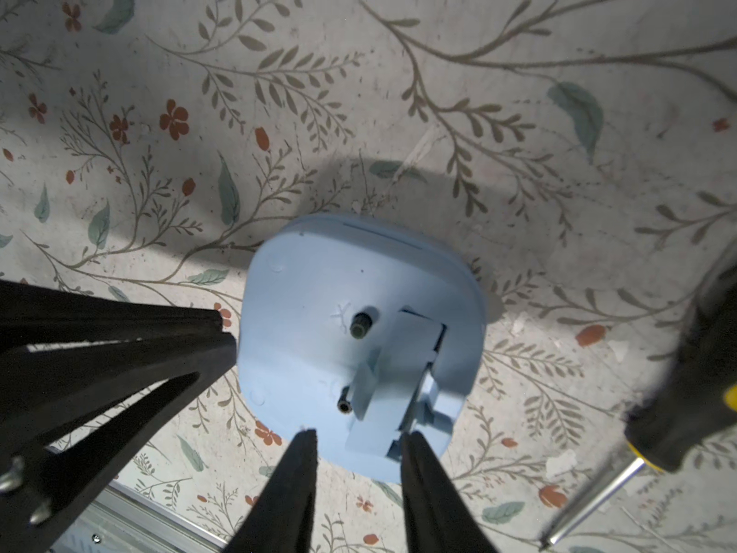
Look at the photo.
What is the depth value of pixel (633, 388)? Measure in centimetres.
13.2 cm.
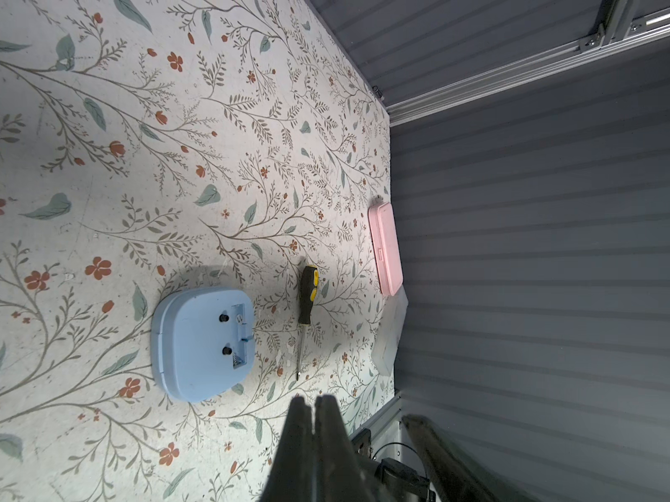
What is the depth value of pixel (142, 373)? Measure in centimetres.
22.4 cm.
